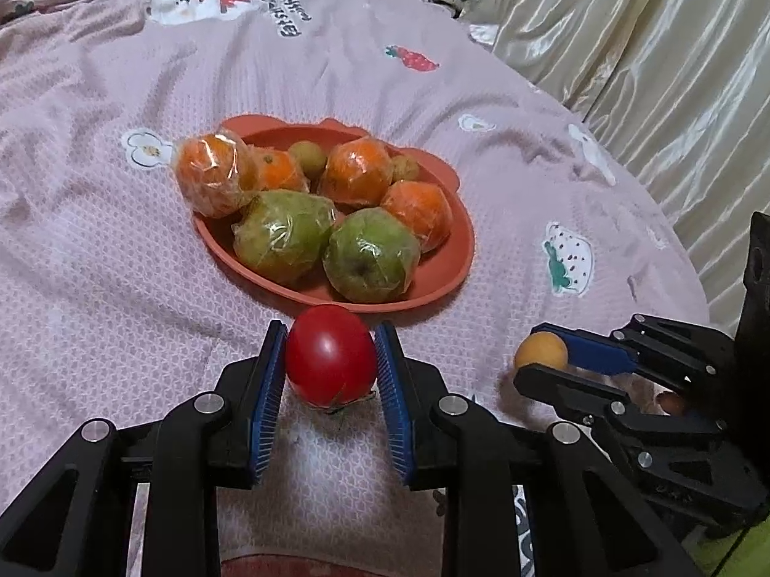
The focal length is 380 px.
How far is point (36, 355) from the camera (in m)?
0.117
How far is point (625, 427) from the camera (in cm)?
10.0
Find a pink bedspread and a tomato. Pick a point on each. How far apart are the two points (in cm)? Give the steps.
Pink bedspread: at (29, 281), depth ≈ 13.3 cm
Tomato: at (330, 359), depth ≈ 10.5 cm
Offset across the image ≈ 13.8 cm
Depth offset = 13.3 - 10.5 = 2.8 cm
Straight-line distance = √(offset across the image² + depth offset²) = √(13.8² + 2.8²) = 14.1 cm
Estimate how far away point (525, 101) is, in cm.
39.4
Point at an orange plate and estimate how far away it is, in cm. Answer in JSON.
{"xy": [440, 273], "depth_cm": 20.1}
